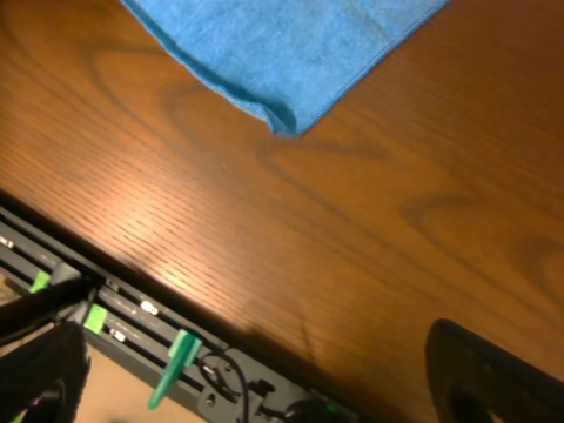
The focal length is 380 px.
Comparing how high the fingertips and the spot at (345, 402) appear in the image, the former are higher.
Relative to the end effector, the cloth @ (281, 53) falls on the right.
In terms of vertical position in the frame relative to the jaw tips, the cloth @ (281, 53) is further up.
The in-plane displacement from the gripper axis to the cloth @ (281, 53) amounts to 2 cm right and 6 cm up.
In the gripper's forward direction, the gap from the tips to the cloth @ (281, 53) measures 28 cm.
